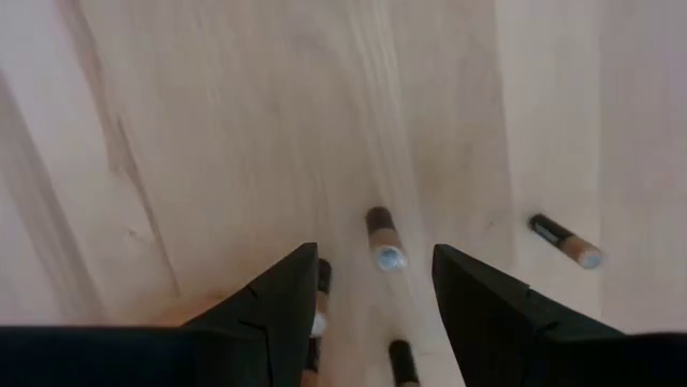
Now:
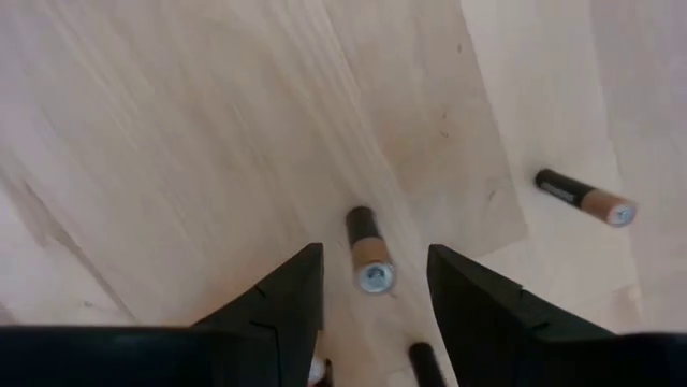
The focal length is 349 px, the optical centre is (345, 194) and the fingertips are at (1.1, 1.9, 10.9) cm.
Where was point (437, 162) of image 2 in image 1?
[453, 186]
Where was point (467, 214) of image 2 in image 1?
[468, 235]
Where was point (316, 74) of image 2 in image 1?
[374, 94]
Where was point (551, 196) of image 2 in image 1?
[539, 236]
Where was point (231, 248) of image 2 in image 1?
[265, 220]
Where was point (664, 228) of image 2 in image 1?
[628, 287]
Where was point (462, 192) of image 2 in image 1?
[468, 216]
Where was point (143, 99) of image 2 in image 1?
[232, 81]
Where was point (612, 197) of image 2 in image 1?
[586, 242]
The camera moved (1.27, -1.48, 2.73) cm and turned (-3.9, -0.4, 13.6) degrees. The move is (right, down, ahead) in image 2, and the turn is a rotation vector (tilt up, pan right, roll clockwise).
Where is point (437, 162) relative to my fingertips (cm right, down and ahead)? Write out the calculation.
In image 1: (453, 186)
Lens distortion: small
Corrected for the turn = (453, 186) rotated by (3.9, 0.4, -13.6) degrees = (449, 137)
Disparity in y = 137 - 162 = -25 px
Pixels from centre = 137 - 194 = -57 px
Depth = (focal length · move down - pixels from centre · move ahead) / disparity = (349 · (-1.48) - (-57) · 2.73) / (-25) = (-516.52 - (-155.61)) / (-25) = -360.91 / (-25) = 14.4 cm
Right of the camera = (x - centre x) · depth / focal length = (437 - 345) · 14.4 / 349 = 3.8 cm
Down from the camera = (y - centre y) · depth / focal length = (162 - 194) · 14.4 / 349 = -1.3 cm
From the fingertips = (right, down, depth) - fingertips = (3.8, -1.3, 14.4) - (1.1, 1.9, 10.9) = (2.7, -3.2, 3.5) cm
Between the fingers? no
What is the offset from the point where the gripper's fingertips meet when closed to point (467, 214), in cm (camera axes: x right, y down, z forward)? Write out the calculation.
In image 1: (468, 235)
Lens distortion: small
Corrected for the turn = (468, 235) rotated by (3.9, 0.4, -13.6) degrees = (474, 181)
Disparity in y = 181 - 214 = -33 px
Pixels from centre = 181 - 194 = -13 px
Depth = (focal length · move down - pixels from centre · move ahead) / disparity = (349 · (-1.48) - (-13) · 2.73) / (-33) = (-516.52 - (-35.49)) / (-33) = -481.03 / (-33) = 14.6 cm
Right of the camera = (x - centre x) · depth / focal length = (467 - 345) · 14.6 / 349 = 5.1 cm
Down from the camera = (y - centre y) · depth / focal length = (214 - 194) · 14.6 / 349 = 0.8 cm
From the fingertips = (right, down, depth) - fingertips = (5.1, 0.8, 14.6) - (1.1, 1.9, 10.9) = (4.0, -1.1, 3.7) cm
Between the fingers? no
